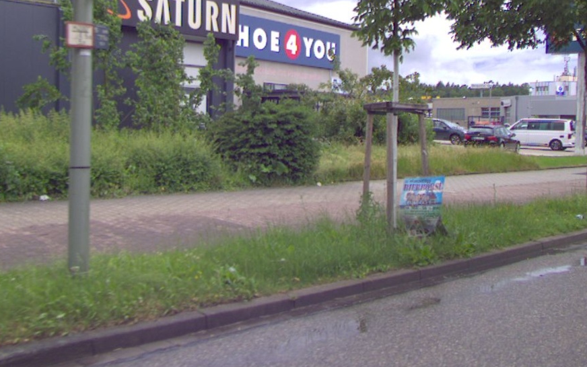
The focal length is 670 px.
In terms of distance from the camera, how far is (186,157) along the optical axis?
13.7 m

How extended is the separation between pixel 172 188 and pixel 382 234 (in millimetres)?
6192

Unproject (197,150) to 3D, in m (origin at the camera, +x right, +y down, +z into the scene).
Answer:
(-2.02, -0.66, 13.86)

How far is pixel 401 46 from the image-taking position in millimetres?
8437

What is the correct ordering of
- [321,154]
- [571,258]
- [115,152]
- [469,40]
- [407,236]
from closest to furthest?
1. [407,236]
2. [571,258]
3. [115,152]
4. [469,40]
5. [321,154]

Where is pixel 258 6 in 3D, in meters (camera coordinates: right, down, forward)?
(-2.87, -13.96, 54.06)

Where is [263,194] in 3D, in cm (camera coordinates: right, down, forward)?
(-60, 20, 1306)

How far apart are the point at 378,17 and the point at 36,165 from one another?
21.4 ft

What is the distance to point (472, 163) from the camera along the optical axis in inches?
870

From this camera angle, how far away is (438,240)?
815 cm

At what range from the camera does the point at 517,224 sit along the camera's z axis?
973 centimetres

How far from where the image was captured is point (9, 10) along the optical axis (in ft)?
69.2

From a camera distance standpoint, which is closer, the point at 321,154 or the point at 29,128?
the point at 29,128

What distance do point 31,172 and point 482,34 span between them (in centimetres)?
904

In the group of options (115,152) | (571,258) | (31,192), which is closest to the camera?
(571,258)

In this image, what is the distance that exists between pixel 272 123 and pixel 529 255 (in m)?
7.33

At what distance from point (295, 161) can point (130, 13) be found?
38.4 ft

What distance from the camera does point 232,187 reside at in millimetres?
13972

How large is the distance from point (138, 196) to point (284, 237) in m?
4.84

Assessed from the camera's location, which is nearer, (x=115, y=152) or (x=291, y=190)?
(x=115, y=152)

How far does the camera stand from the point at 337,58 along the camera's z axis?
2756 cm

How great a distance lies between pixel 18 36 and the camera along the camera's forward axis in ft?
70.0

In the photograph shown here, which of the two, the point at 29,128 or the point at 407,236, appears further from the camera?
the point at 29,128
